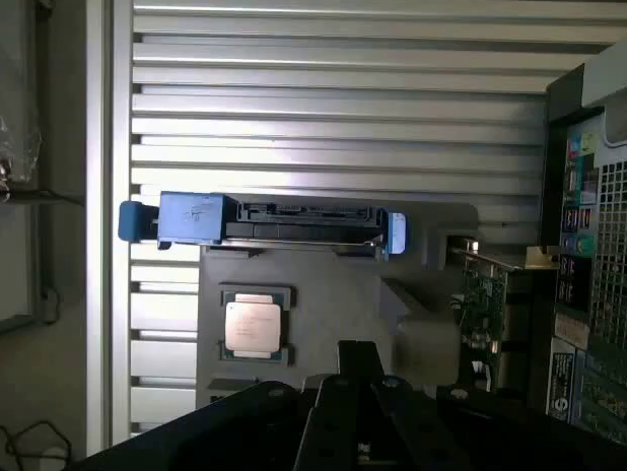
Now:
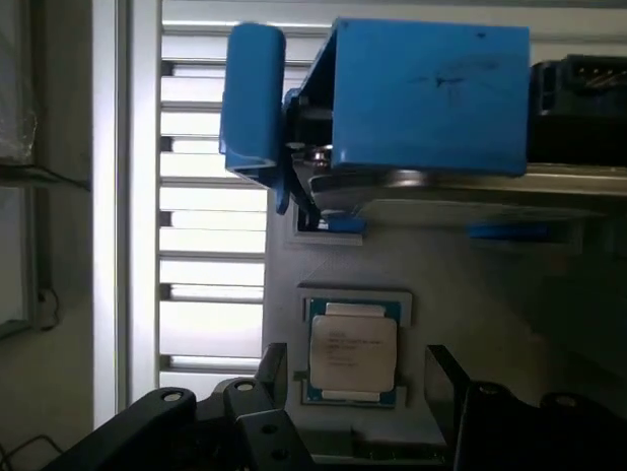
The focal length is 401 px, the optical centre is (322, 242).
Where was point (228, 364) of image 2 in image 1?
[181, 336]
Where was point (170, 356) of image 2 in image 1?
[139, 330]
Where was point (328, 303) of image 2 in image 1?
[237, 294]
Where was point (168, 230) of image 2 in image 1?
[137, 246]
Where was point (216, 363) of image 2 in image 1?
[168, 335]
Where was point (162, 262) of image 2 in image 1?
[133, 267]
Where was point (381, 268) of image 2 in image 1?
[274, 272]
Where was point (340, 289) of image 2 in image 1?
[245, 285]
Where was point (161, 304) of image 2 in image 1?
[132, 295]
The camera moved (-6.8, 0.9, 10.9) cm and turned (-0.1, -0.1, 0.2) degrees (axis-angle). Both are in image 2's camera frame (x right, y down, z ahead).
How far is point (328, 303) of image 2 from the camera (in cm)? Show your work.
Same point in image 1: (237, 294)
Lens distortion: small
Without the rotation = (237, 294) rotated by (0.1, 0.1, -0.2) degrees = (238, 294)
Parallax in x = 238 - 328 = -90 px
Pixels from centre = 238 - 322 = -84 px
Depth = (focal length × move right - pixels from centre × move ahead) / parallax = (401 × (-6.8) - (-84) × 10.9) / (-90) = (-2726.8 - (-915.6)) / (-90) = -1811.2 / (-90) = 20.1 cm
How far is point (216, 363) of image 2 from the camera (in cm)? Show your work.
Same point in image 1: (168, 335)
Lens distortion: small
Without the rotation = (168, 335) rotated by (0.1, 0.1, -0.2) degrees = (169, 335)
Parallax in x = 169 - 216 = -47 px
Pixels from centre = 169 - 322 = -153 px
Depth = (focal length × move right - pixels from centre × move ahead) / parallax = (401 × (-6.8) - (-153) × 10.9) / (-47) = (-2726.8 - (-1667.7)) / (-47) = -1059.1 / (-47) = 22.5 cm
